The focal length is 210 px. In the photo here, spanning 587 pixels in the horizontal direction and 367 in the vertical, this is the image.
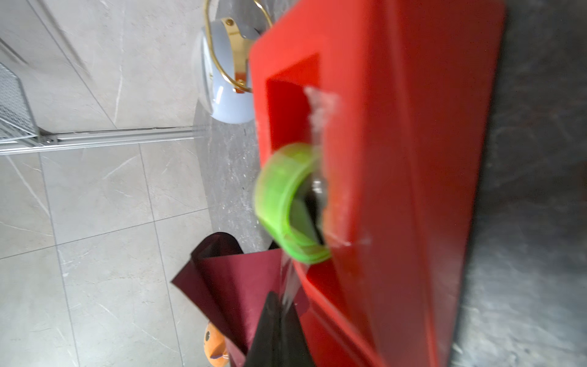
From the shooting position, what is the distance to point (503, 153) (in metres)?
0.07

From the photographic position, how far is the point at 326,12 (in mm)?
51

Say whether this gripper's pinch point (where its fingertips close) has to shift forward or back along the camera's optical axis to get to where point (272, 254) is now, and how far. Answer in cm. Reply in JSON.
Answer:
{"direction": "forward", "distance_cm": 5.0}

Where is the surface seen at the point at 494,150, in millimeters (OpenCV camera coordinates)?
(77, -11, 74)

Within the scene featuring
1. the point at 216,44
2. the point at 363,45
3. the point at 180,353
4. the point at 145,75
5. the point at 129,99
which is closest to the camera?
the point at 363,45

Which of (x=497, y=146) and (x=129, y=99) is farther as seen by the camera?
(x=129, y=99)

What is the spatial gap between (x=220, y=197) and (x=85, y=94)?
14.68 inches

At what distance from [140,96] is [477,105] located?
645 mm

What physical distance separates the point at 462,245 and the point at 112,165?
88.0 centimetres

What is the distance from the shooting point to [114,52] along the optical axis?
37.2cm

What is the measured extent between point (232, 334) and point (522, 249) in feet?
0.53

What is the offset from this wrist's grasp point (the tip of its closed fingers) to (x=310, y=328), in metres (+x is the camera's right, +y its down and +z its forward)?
(0.016, 0.020, 0.012)

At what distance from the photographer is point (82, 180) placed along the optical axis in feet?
2.12

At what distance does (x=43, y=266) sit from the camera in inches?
23.17

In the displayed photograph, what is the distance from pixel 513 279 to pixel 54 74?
0.65 m

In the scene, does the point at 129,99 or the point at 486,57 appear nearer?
the point at 486,57

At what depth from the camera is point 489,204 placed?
0.08 metres

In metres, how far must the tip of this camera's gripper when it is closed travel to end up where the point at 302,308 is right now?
0.02

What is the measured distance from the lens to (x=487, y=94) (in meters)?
0.07

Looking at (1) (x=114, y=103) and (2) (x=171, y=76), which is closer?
(2) (x=171, y=76)

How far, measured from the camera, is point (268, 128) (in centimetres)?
8.6

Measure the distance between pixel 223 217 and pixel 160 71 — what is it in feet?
1.12

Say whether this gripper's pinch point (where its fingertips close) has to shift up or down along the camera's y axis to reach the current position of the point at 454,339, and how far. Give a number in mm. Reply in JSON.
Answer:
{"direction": "down", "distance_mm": 18}

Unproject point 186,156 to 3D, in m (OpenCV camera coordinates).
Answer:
(-0.365, -0.098, 0.792)

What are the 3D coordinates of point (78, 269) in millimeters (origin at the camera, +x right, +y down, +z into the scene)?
(-613, 243, 621)

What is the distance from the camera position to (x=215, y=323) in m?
0.14

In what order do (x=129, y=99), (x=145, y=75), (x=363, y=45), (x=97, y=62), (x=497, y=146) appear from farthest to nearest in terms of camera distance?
(x=129, y=99) > (x=145, y=75) > (x=97, y=62) > (x=497, y=146) > (x=363, y=45)
